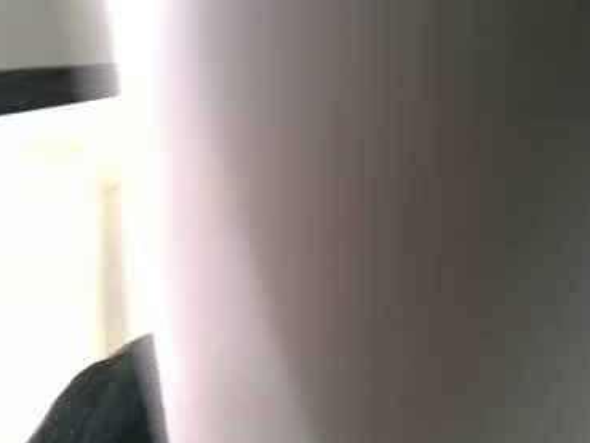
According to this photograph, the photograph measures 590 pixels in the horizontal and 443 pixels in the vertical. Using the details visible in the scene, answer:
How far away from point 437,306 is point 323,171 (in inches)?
0.51

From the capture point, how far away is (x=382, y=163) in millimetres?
43

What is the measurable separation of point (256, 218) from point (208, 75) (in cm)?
1.1

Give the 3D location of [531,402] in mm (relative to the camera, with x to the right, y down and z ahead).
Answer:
(19, 15, 51)

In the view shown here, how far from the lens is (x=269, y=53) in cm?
4.4

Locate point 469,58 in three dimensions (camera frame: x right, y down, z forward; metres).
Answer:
(0.011, -0.010, 0.040)

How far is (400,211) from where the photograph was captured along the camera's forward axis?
44mm

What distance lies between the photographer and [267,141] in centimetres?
4.6

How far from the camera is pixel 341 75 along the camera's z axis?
43 millimetres

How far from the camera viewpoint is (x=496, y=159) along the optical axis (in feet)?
0.14

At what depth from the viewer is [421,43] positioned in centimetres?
4.1

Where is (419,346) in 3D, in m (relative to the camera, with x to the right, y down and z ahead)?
(0.010, 0.009, 0.048)

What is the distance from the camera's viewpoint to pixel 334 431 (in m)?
0.05

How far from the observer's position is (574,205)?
43 millimetres

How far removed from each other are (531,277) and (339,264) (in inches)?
0.55

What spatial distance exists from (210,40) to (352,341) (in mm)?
24
